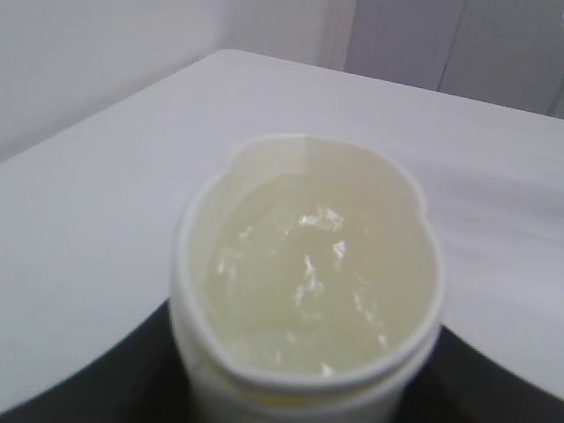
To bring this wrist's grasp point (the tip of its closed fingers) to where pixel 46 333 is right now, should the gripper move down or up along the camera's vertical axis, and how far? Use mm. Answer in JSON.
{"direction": "down", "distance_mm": 41}

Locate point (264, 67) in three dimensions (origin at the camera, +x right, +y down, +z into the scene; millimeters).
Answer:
(-26, -195, 655)

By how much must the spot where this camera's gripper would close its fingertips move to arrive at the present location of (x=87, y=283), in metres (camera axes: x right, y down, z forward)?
(-0.120, 0.021, 0.144)

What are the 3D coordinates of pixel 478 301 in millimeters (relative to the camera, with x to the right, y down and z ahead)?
(129, 69, 286)

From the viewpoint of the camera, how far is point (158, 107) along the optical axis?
489 millimetres

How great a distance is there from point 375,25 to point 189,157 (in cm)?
137.5

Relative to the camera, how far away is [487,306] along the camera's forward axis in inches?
11.15

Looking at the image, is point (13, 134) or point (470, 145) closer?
point (13, 134)

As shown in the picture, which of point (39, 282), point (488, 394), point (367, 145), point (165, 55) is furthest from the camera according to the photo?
point (165, 55)

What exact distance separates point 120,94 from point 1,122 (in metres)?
0.156

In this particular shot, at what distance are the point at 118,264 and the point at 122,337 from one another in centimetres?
5.8

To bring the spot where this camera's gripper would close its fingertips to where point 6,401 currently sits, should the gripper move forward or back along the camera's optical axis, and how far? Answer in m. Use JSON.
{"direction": "forward", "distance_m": 0.080}

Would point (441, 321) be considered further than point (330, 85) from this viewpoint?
No

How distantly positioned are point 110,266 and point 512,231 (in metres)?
0.310

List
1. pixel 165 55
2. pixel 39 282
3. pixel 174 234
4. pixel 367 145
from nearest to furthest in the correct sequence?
pixel 39 282
pixel 174 234
pixel 367 145
pixel 165 55

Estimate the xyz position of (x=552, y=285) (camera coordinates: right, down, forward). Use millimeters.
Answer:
(190, 63, 307)

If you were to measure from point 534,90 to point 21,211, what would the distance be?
170.7 centimetres

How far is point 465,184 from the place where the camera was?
1.379ft

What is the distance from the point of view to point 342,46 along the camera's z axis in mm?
1581

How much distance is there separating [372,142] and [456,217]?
0.461 feet

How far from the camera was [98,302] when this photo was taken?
253 millimetres

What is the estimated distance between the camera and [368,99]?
59.0 cm

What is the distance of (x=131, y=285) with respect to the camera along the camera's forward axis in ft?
0.874

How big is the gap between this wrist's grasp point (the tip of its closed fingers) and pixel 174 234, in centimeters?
20.0

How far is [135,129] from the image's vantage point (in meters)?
0.437

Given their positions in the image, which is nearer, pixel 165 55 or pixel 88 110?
pixel 88 110

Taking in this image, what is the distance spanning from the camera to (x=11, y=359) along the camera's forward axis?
8.57 inches
